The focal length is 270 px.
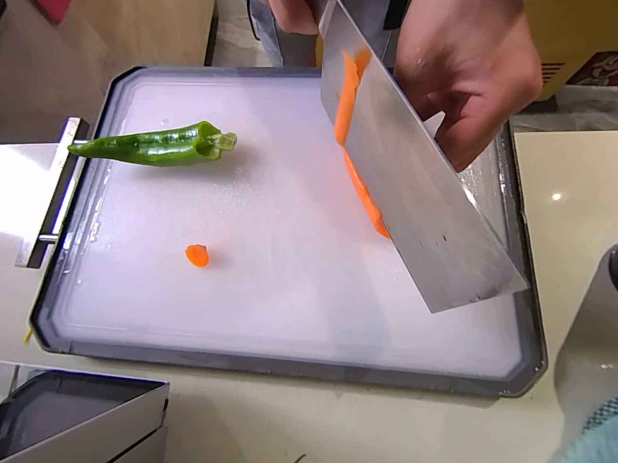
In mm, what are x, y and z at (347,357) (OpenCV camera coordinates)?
(27, 89, 192)

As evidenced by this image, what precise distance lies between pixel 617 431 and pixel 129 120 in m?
0.44

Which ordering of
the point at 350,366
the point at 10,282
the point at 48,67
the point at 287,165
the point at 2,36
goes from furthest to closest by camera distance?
the point at 10,282
the point at 48,67
the point at 2,36
the point at 287,165
the point at 350,366

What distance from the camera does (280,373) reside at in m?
0.19

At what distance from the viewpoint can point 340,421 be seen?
0.654 ft

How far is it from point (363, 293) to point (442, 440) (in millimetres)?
115

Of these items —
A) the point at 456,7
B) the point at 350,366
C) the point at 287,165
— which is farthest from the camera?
the point at 287,165

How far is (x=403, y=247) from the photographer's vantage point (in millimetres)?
168

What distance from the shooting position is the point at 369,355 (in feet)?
0.63

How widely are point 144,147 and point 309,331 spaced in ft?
0.66

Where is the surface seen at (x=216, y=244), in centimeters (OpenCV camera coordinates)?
(-7.4, 1.1, 21.9)

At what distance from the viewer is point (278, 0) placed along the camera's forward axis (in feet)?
0.53

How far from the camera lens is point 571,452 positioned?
0.18m

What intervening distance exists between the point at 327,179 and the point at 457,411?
0.651ft

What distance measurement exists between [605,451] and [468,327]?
102mm

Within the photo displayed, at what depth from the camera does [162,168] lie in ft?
0.78

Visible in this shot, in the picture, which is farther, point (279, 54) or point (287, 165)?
point (279, 54)

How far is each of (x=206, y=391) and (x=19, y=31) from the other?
0.67m

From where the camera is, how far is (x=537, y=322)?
0.19 metres

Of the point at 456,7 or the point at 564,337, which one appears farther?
the point at 564,337

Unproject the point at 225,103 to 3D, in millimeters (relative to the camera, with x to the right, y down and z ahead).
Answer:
(-81, -124, 264)

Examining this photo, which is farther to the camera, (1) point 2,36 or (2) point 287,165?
(1) point 2,36

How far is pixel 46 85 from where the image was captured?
513 mm
